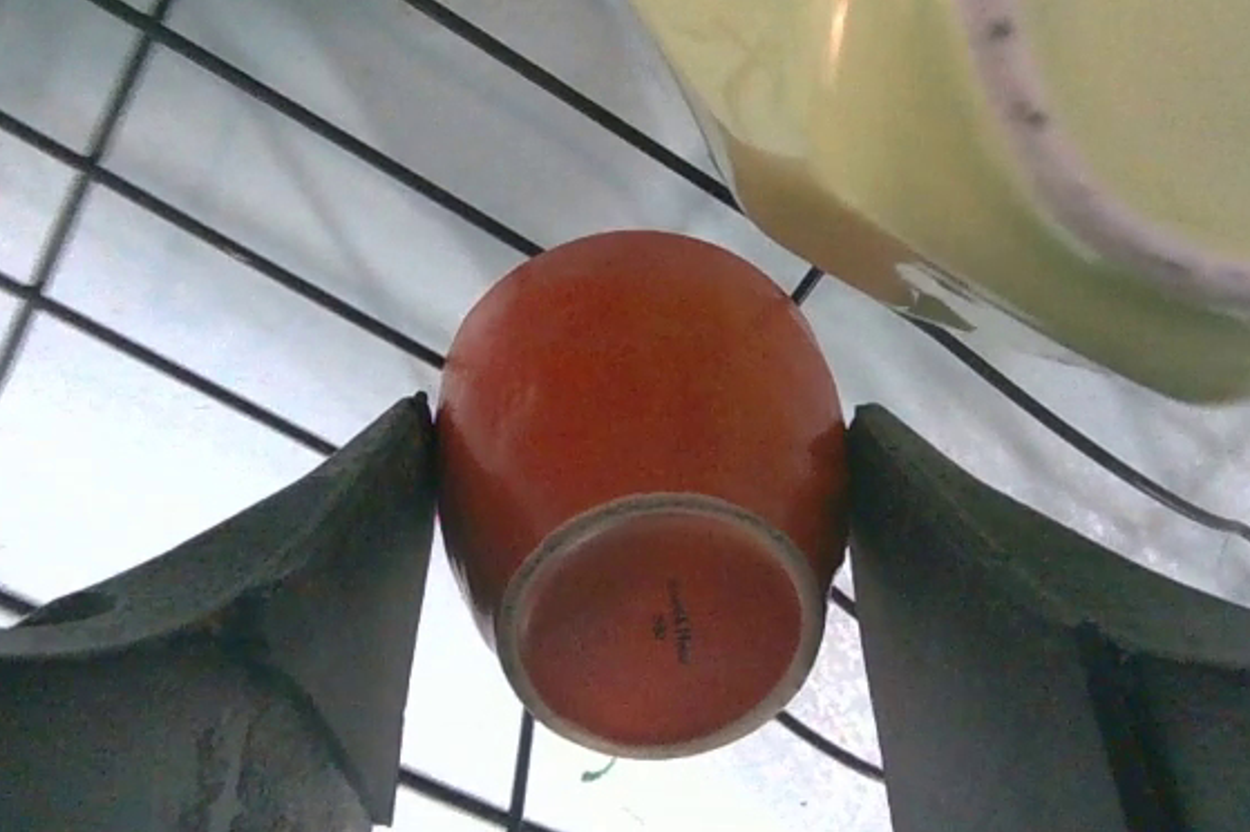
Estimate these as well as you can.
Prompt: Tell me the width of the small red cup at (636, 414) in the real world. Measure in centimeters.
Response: 5.3

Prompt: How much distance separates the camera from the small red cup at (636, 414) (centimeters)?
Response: 11.5

